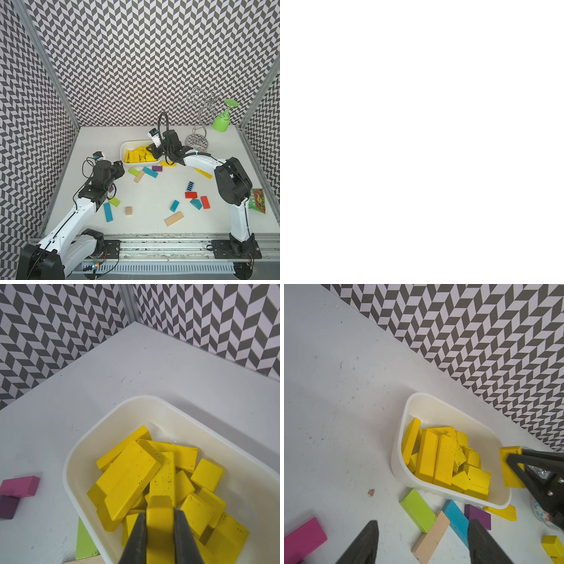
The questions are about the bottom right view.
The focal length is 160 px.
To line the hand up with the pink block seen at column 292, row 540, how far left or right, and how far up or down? It needs 5 in to the left and 3 in down.
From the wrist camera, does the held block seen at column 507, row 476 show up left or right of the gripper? For the held block seen at column 507, row 476, it's right.
